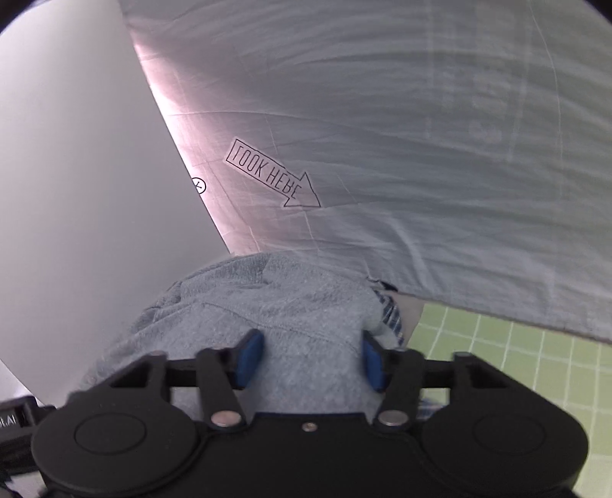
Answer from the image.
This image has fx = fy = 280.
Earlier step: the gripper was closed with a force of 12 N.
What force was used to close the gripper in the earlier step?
12 N
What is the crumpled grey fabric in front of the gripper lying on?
The grey fabric is lying on a green surface marked with a white grid.
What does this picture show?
A black gripper with blue-tipped fingers faces a heap of grey cloth on a green gridded surface, with a silvery sheet and a plain pale panel behind it.
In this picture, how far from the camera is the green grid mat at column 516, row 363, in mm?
Around 210 millimeters.
